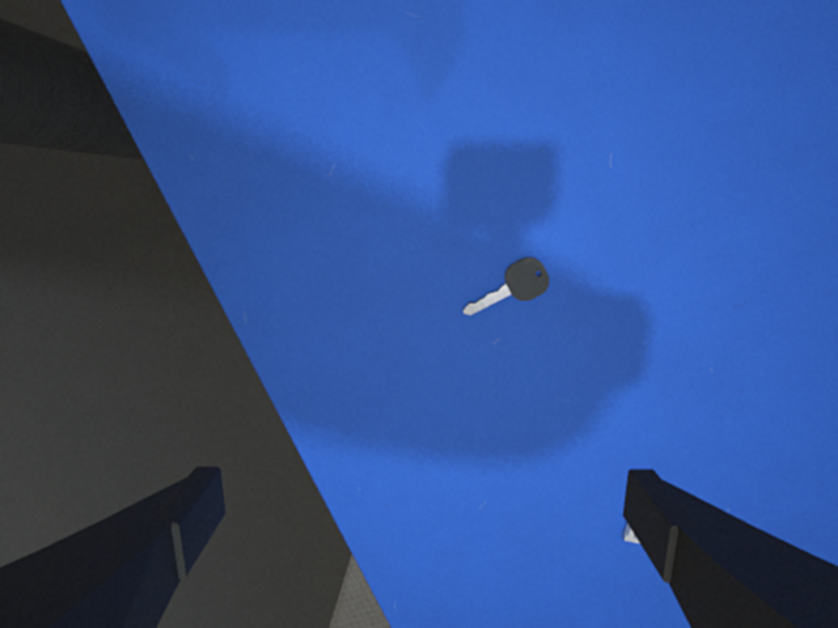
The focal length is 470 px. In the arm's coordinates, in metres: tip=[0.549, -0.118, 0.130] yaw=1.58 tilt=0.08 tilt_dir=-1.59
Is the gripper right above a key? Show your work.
Key: pixel (516, 284)
Spot straight below the gripper: (449, 291)
Gap right in the image ≈ 0.044 m
Gap up in the image ≈ 0.007 m
Image right, in the arm's axes = (cos(yaw), sin(yaw)) = (cos(1.58), sin(1.58)) = (-0.009, 1.000)
Image up, in the arm's axes = (-sin(yaw), cos(yaw)) = (-1.000, -0.009)
Move = gap right × image right + gap up × image up = 0.044 × (-0.009, 1.000) + 0.007 × (-1.000, -0.009) = (-0.007, 0.044) m
New position = tip + move = (0.549, -0.118) + (-0.007, 0.044) = (0.542, -0.074) m
Distance to move = √((-0.007)² + 0.044²) = 0.045 m
Lined up (within 0.02 m)? 0.045 ≥ 0.02, so no
